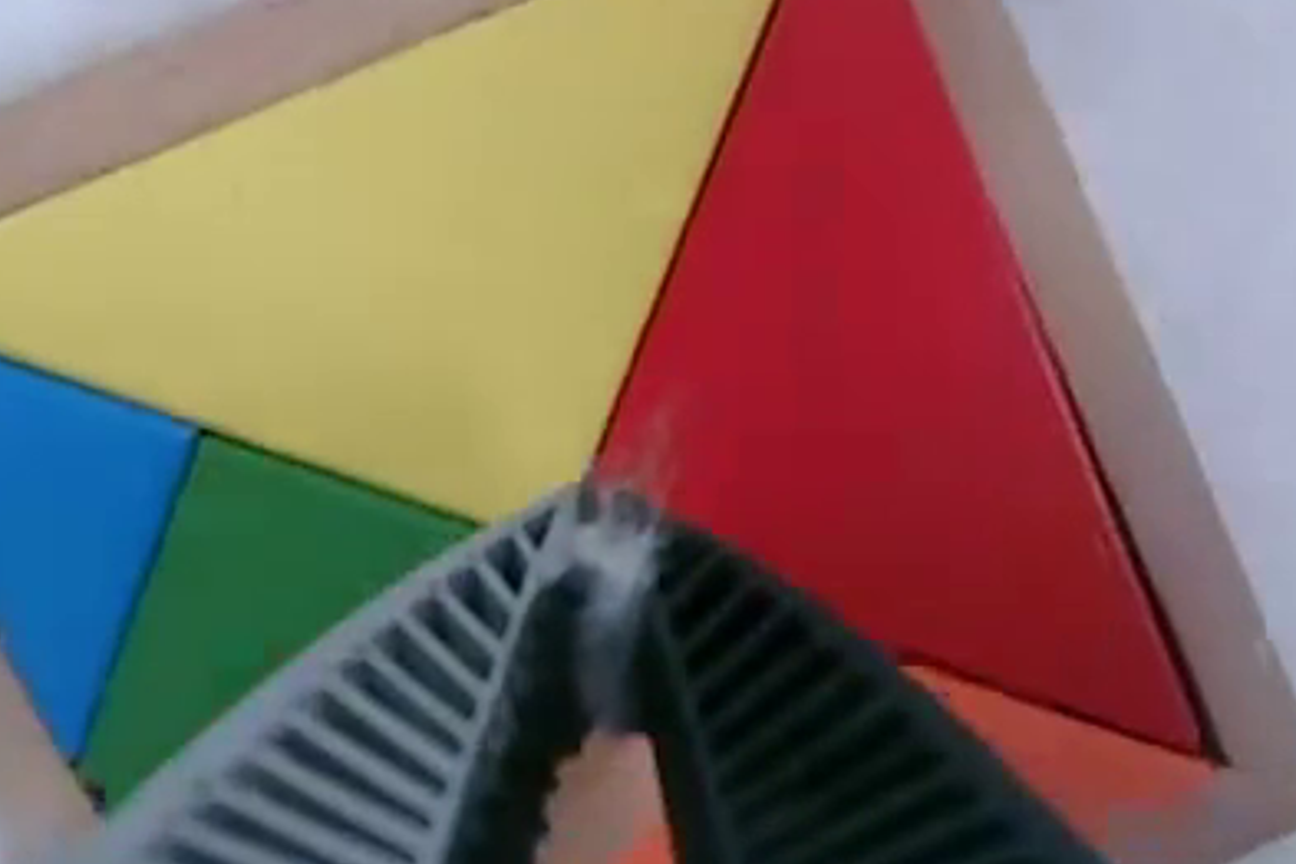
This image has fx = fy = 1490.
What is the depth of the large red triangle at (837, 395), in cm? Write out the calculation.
Actual span ≈ 4.0 cm
Edge pixels: (664, 467), (1036, 314)
Apparent span = √((1036 - 664)² + (467 - 314)²) = 402 px
Depth = focal length · actual span / apparent span = 1490 · 4.0 / 402 = 14.8 cm
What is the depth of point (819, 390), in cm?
14.6
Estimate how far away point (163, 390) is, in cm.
13.9
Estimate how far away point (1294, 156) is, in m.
0.159
